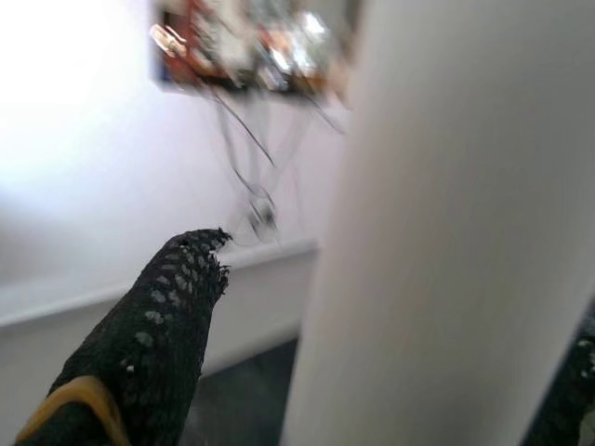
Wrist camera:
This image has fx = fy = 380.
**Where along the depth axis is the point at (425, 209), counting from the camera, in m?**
~0.059 meters

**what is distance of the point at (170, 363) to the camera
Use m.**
~0.064 meters

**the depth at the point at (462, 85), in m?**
~0.054 meters

